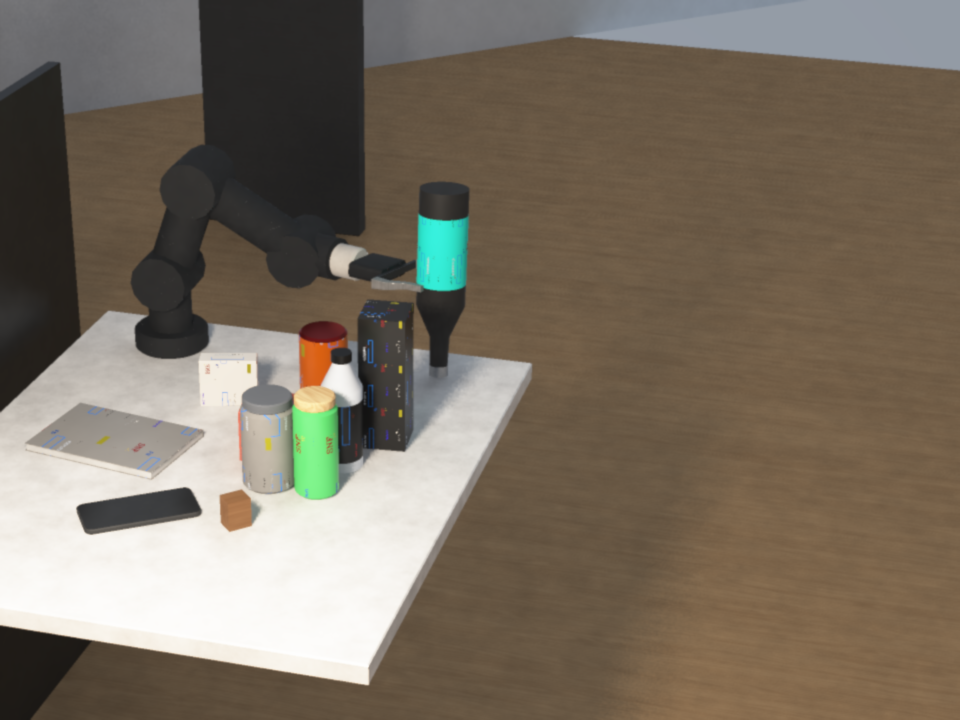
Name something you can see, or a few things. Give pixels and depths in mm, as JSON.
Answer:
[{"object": "box", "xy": [226, 377], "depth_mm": 2968}, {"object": "bottle", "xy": [347, 409], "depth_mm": 2762}]

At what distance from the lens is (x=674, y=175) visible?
5836mm

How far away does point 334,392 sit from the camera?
2752mm

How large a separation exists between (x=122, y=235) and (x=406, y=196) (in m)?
0.827

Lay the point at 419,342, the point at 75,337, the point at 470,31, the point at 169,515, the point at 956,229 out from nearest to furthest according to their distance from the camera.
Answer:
the point at 169,515 → the point at 75,337 → the point at 419,342 → the point at 956,229 → the point at 470,31

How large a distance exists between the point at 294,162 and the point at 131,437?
99.31 inches

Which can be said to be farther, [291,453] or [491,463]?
[491,463]

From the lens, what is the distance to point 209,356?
297.1 centimetres

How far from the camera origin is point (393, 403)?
2.834 meters

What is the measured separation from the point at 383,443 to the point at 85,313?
2.176 meters

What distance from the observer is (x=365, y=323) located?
278.7 centimetres

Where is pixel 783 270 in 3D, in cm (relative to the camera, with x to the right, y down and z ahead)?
(79.9, -23.6, 518.9)

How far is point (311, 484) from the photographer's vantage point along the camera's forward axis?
271.6cm

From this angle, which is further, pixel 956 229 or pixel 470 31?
pixel 470 31

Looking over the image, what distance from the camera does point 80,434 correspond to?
287.2 centimetres

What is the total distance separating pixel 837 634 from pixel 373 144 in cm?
286.0

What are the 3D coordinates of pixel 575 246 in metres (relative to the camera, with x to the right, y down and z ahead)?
(0.258, -0.306, 5.315)

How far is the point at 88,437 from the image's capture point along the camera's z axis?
2.864m
